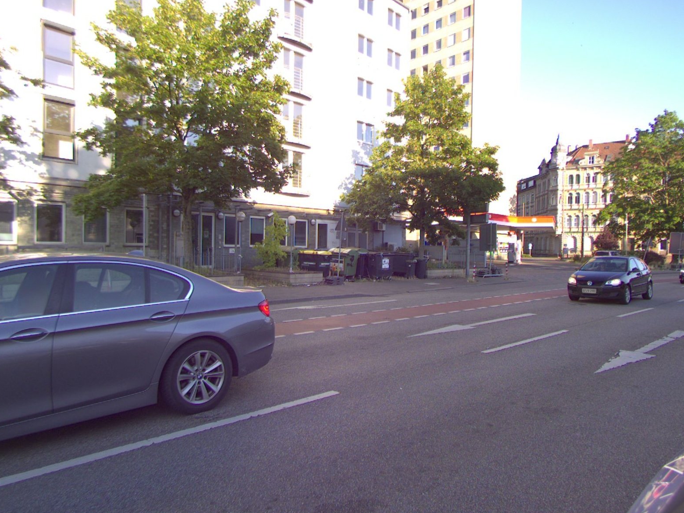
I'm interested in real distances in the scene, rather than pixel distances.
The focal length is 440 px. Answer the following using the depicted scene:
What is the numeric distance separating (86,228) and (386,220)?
1637 cm

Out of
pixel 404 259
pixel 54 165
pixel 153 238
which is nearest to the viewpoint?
pixel 54 165

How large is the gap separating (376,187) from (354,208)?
174 cm

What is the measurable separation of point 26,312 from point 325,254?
624 inches

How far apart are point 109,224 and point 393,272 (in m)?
14.0

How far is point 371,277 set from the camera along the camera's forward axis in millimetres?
20664

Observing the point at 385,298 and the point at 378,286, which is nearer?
the point at 385,298

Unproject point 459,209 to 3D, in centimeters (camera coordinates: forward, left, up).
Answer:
(2361, -630, 242)

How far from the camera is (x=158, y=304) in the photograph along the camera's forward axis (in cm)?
377

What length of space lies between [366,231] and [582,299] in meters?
12.1

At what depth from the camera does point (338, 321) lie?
934cm

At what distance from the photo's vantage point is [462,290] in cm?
1745

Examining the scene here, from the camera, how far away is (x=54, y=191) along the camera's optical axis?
1660 cm

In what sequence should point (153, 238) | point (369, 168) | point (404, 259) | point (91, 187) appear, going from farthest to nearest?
1. point (369, 168)
2. point (404, 259)
3. point (153, 238)
4. point (91, 187)

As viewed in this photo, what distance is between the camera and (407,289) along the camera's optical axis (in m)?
17.9

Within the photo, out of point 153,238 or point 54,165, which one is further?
point 153,238

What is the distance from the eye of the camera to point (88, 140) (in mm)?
14464

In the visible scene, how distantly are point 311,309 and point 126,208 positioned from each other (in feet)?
38.6

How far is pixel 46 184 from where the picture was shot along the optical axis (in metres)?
16.5

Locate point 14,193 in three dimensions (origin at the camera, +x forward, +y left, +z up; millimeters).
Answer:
(15785, 12166, 2253)

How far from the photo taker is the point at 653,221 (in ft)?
154

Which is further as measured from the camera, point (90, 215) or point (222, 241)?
point (222, 241)

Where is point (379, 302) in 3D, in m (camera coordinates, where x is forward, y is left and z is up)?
(13.17, -1.13, -1.34)
